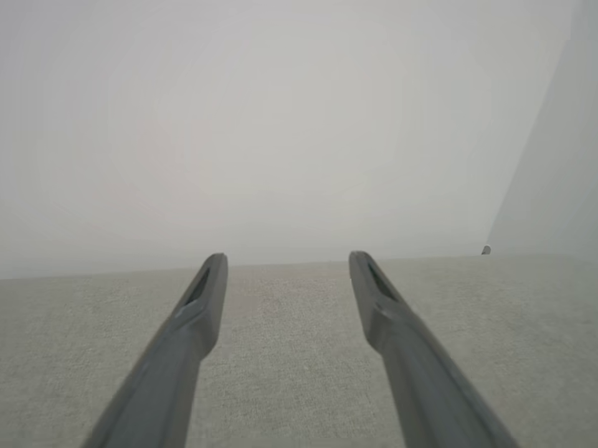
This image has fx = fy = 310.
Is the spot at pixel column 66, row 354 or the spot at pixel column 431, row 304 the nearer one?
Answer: The spot at pixel column 66, row 354.
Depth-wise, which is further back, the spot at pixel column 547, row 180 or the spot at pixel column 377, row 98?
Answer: The spot at pixel column 547, row 180.
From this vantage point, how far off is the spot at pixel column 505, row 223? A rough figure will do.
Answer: About 717 millimeters.
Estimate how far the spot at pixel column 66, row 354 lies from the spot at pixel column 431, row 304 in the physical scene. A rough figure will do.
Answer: About 354 millimeters.
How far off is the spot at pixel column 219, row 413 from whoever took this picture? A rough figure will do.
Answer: About 218 millimeters.
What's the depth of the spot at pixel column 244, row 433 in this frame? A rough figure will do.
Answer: About 207 millimeters.
